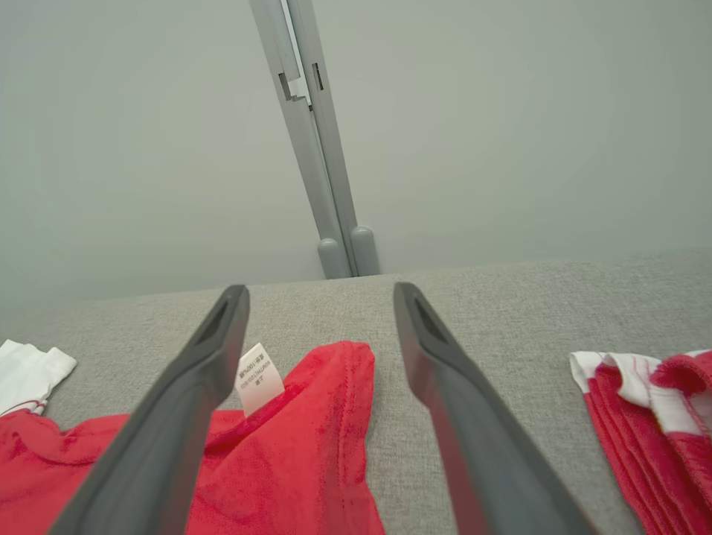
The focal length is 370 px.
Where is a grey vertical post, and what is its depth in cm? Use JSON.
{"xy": [315, 147], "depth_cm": 53.8}
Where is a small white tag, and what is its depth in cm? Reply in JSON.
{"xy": [259, 376], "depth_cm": 18.6}
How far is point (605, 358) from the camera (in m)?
0.171
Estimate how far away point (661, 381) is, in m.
0.147
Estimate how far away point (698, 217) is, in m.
0.506
